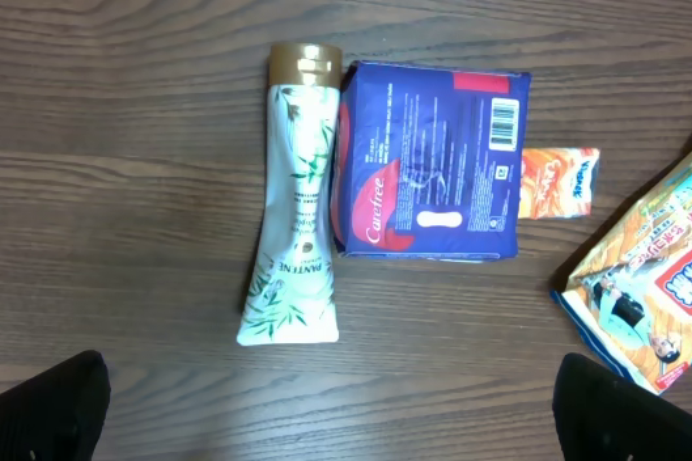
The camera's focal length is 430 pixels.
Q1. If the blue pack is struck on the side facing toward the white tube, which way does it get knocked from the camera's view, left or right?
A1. right

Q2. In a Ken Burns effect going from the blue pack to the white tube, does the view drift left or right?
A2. left

